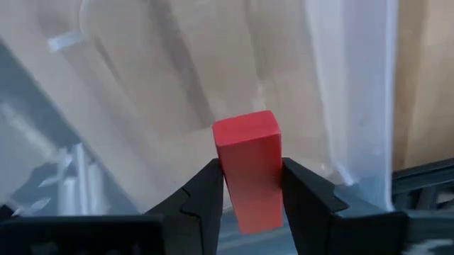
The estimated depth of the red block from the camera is ninety-four millimetres.
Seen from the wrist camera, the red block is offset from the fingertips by four millimetres to the left.
